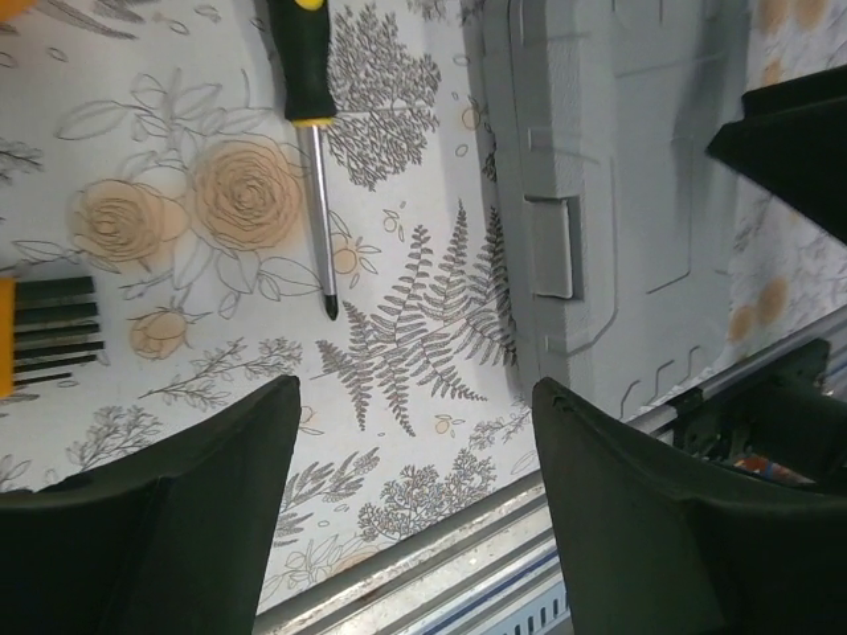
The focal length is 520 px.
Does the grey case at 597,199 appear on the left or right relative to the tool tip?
The grey case at 597,199? right.
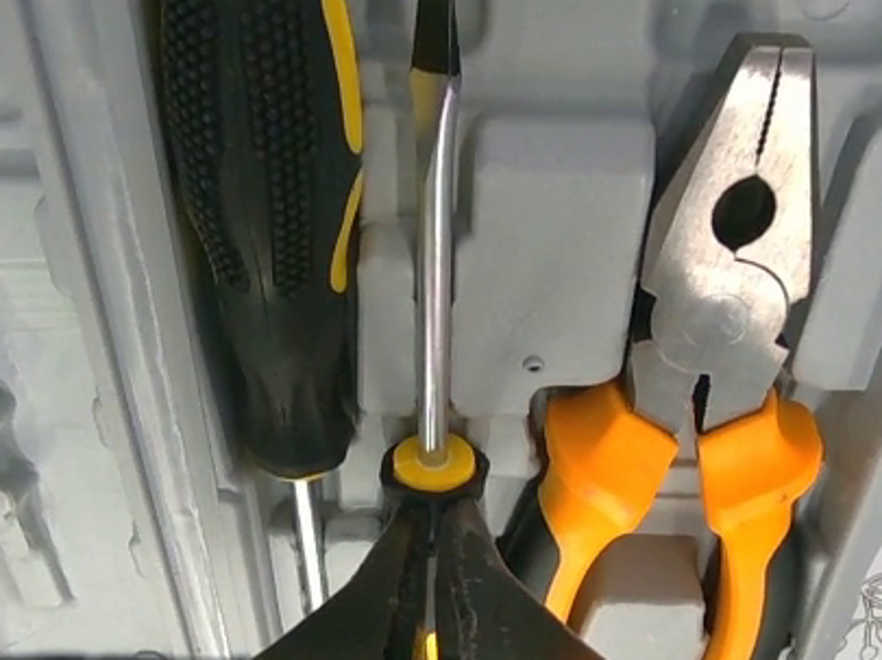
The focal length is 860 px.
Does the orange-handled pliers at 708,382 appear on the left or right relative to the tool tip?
The orange-handled pliers at 708,382? right.
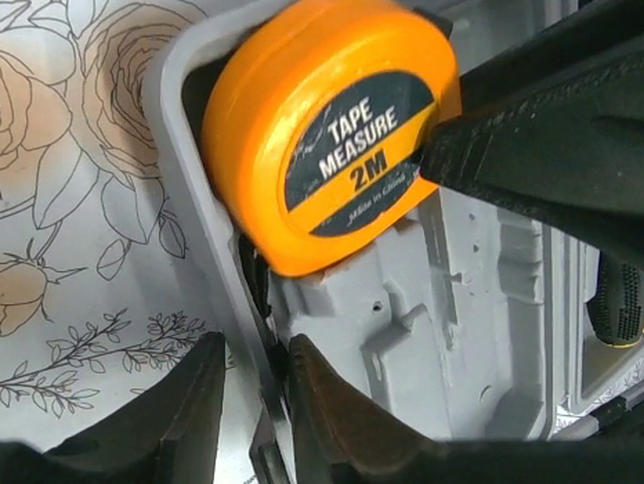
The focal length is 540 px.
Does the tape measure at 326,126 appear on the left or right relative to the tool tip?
The tape measure at 326,126? right.
